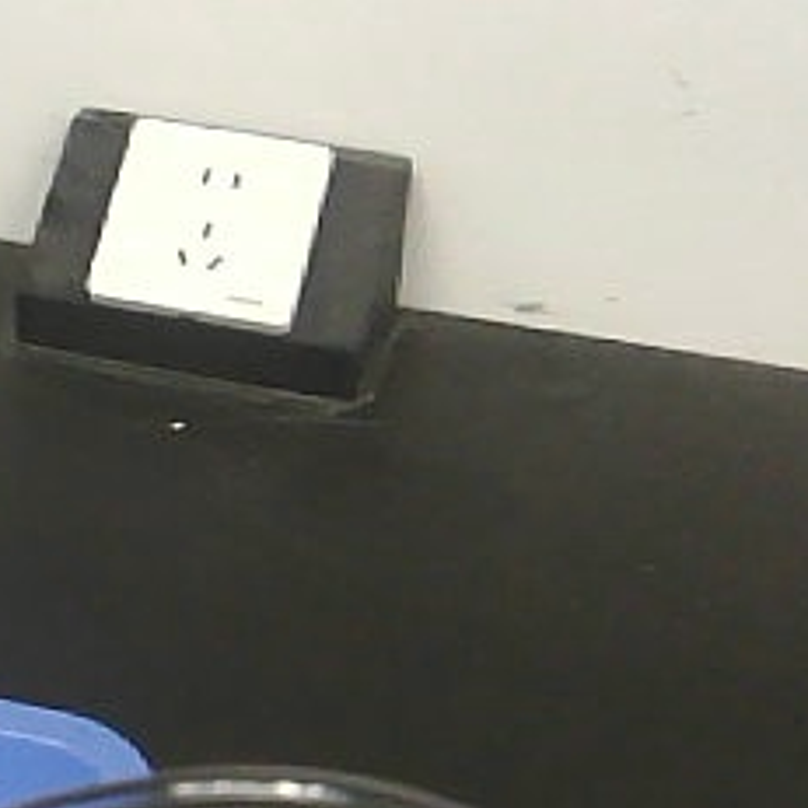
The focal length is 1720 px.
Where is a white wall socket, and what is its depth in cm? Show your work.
Location: (215, 208)
Edge pixels: (111, 205), (314, 241)
Span in pixels = √((314 - 111)² + (241 - 205)²) = 206 px
Real span ≈ 8.6 cm
Distance from the camera = focal length · real span / span in pixels = 1720 · 8.6 / 206 = 71.8 cm
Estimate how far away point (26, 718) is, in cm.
49.3
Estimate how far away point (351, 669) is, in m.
0.567
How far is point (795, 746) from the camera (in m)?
0.549
